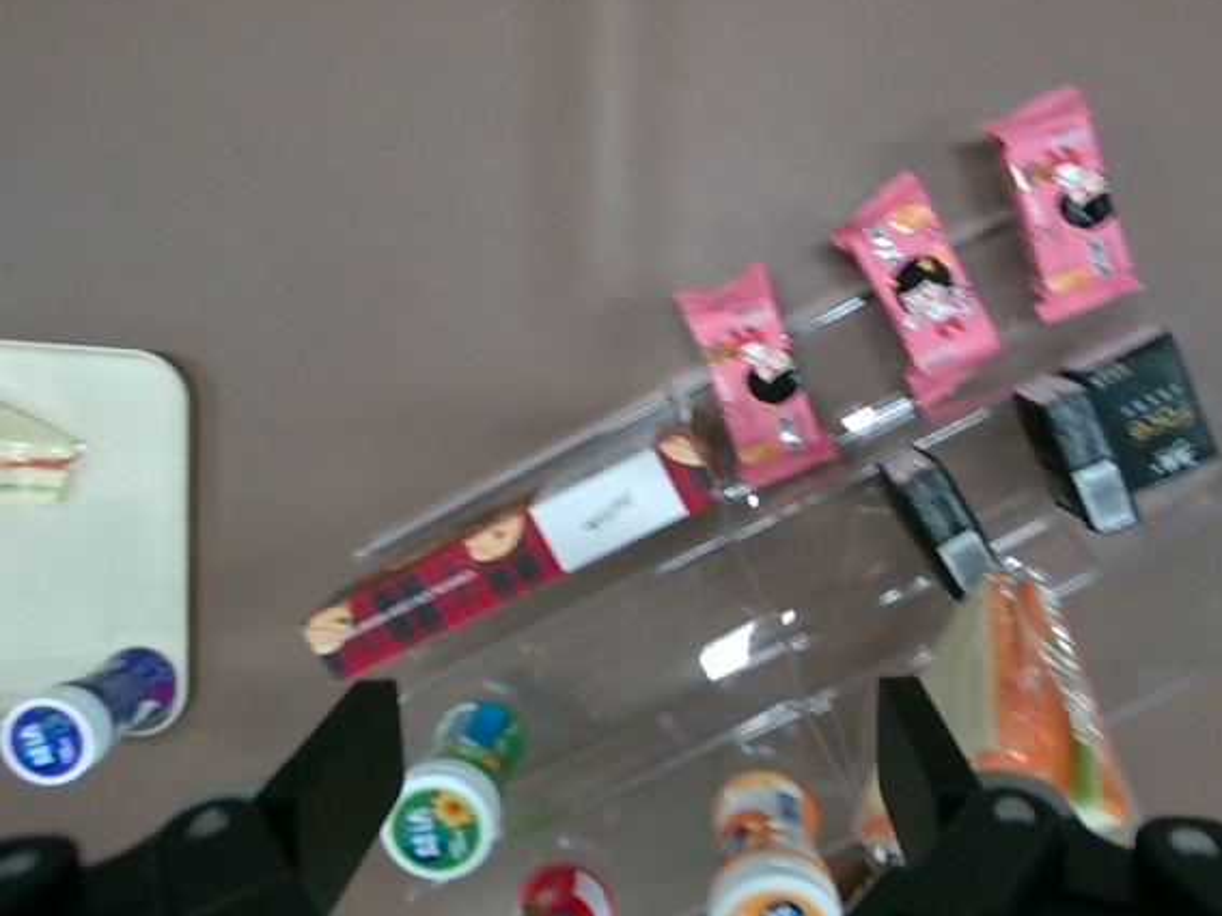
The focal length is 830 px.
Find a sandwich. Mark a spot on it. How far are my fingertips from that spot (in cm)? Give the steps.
Where the fingertips would meet: at (647, 687), depth ≈ 15.5 cm
Sandwich: at (33, 464), depth ≈ 55.7 cm
Forward = object depth − fingertip depth = 55.7 − 15.5 = 40.2 cm
Right of the fingertips ≈ -44.1 cm
Down from the fingertips ≈ -1.1 cm
Total distance = √(forward² + right² + down²) = √(40.2² + (-44.1)² + (-1.1)²) = 59.7 cm
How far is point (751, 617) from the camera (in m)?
0.56
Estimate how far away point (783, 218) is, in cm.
53.1
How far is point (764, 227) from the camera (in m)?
0.53
